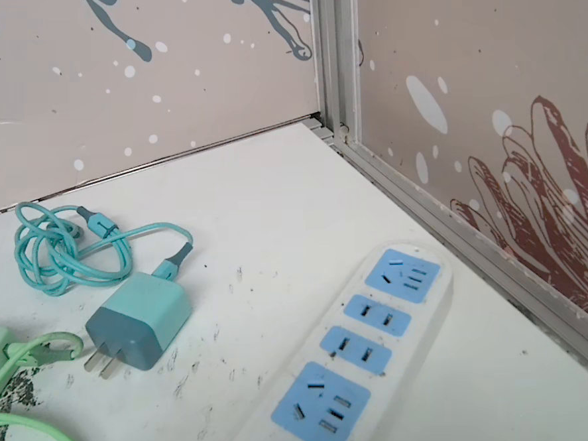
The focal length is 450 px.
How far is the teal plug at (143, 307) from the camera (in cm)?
27.4
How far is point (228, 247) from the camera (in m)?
0.34
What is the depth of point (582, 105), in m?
0.27
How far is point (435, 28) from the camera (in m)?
0.36
